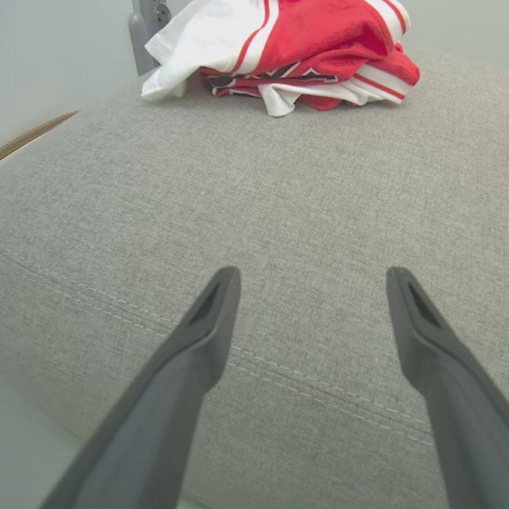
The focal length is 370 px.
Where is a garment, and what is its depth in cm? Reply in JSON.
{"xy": [280, 51], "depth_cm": 25.2}
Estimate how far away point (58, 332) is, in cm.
20.3
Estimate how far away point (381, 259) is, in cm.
20.4
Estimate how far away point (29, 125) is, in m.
0.563
